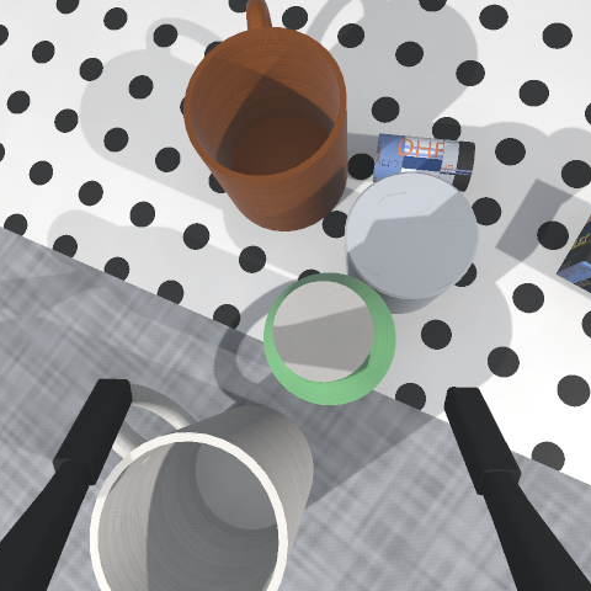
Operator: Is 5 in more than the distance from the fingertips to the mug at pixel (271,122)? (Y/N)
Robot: N
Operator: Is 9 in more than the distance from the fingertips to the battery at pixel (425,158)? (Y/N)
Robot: Y
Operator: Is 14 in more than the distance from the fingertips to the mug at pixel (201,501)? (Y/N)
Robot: Y
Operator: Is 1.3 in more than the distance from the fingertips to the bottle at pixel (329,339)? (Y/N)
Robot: Y
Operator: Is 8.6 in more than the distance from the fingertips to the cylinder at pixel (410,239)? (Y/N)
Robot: Y
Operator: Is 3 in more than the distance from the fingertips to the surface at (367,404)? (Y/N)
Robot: N
